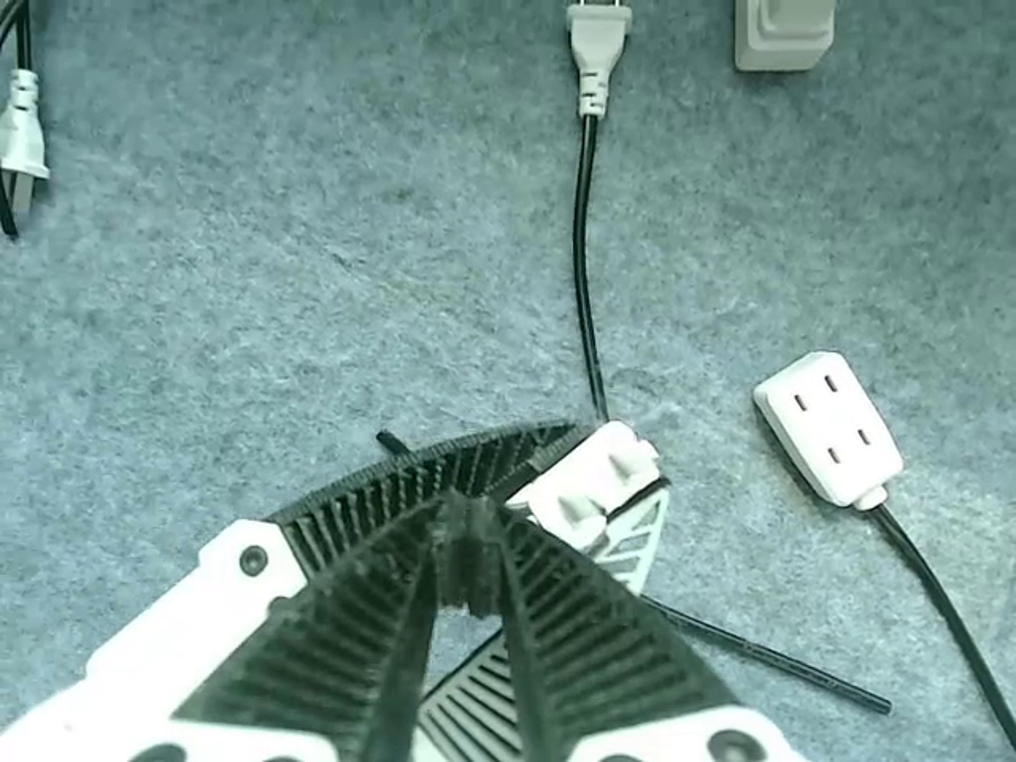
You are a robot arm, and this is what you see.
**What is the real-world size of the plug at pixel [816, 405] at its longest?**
Around 59 millimetres.

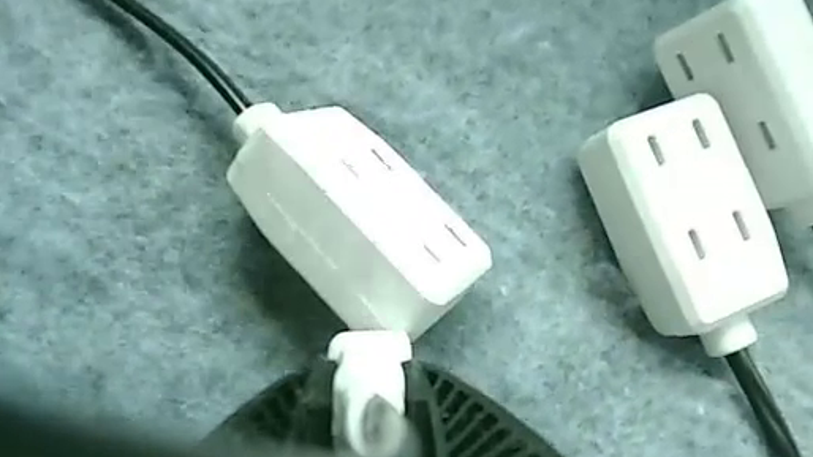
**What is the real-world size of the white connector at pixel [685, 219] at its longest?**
Around 55 millimetres.

